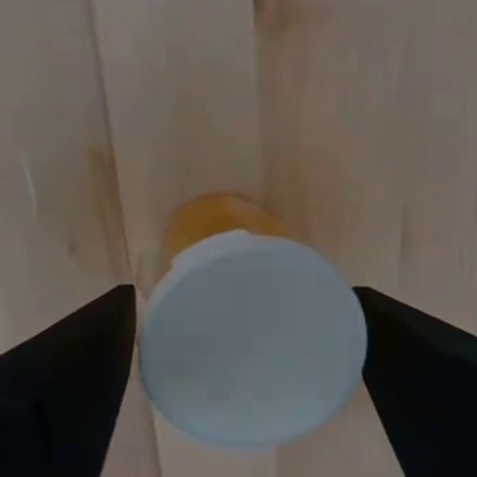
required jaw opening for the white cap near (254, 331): 1.8 inches
